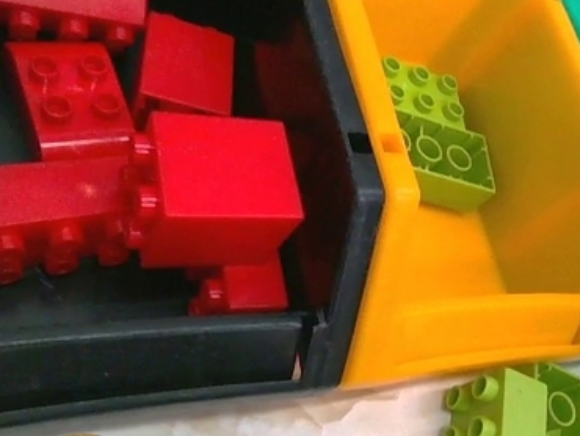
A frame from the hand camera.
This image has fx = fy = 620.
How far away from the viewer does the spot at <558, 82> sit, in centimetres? Roughly 25.0 centimetres.
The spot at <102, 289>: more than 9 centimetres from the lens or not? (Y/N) Y.
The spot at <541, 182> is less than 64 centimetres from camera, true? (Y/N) Y.
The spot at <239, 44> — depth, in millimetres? The depth is 239 millimetres.
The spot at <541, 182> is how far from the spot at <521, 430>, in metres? I get 0.106 metres.
